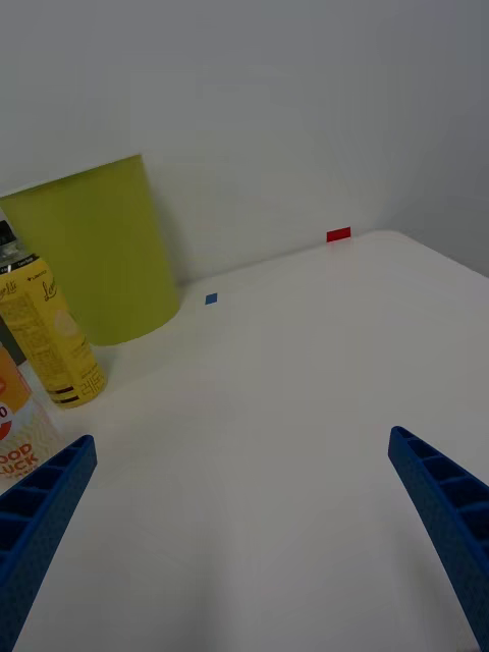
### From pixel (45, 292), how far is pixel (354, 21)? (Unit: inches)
22.3 inches.

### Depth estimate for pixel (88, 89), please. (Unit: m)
0.580 metres.

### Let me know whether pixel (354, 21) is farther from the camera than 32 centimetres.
Yes.

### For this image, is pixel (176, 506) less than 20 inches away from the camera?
Yes.

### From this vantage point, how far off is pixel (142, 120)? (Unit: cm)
60.5 centimetres.

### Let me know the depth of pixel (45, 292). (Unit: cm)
40.2 centimetres.

